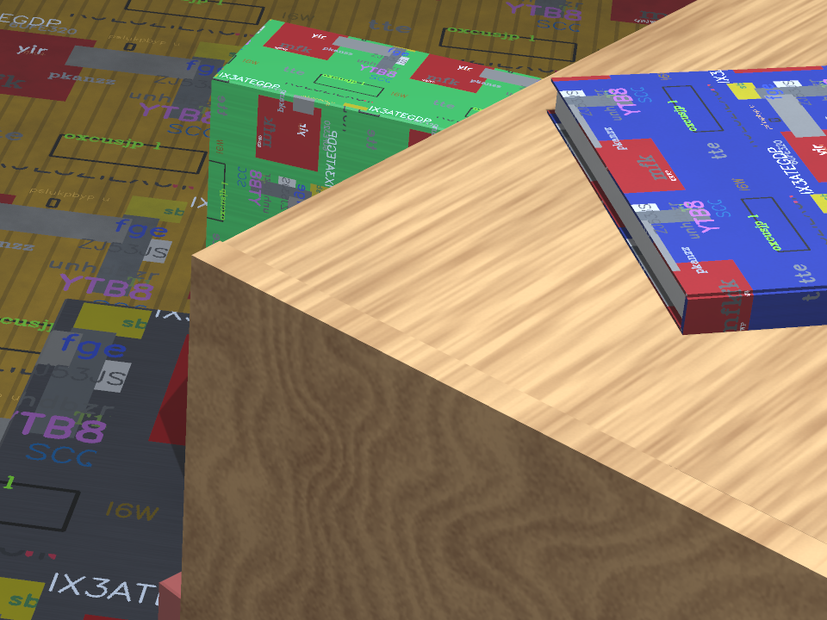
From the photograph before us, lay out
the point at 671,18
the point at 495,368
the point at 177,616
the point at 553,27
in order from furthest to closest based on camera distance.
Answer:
the point at 553,27
the point at 177,616
the point at 671,18
the point at 495,368

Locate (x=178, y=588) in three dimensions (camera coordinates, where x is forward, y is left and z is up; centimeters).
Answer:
(100.5, 9.4, -11.1)

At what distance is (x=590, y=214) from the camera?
73.1 centimetres

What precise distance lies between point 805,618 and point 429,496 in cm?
11.5

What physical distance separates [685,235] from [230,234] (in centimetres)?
39.4

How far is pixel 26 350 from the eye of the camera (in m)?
2.384

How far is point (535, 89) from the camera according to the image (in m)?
0.798

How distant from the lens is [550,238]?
2.355ft

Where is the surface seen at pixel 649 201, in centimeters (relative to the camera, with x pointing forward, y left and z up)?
(71.5, -6.7, 3.1)

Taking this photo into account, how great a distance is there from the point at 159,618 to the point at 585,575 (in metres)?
0.408

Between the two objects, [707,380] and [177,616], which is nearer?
[707,380]

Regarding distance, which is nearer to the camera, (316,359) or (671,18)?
(316,359)

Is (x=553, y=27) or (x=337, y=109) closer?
(x=337, y=109)

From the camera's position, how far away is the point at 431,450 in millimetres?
661

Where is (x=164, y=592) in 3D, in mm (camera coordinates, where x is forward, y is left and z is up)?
(1008, 100, -113)

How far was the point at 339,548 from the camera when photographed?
70.0 centimetres

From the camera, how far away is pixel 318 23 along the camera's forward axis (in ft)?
9.982

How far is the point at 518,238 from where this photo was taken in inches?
28.21

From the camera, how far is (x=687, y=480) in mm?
619

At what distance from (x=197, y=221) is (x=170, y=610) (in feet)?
5.328

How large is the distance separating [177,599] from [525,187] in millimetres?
327

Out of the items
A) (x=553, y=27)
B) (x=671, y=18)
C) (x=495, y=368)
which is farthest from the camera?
(x=553, y=27)

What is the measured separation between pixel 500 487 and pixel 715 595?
66 millimetres
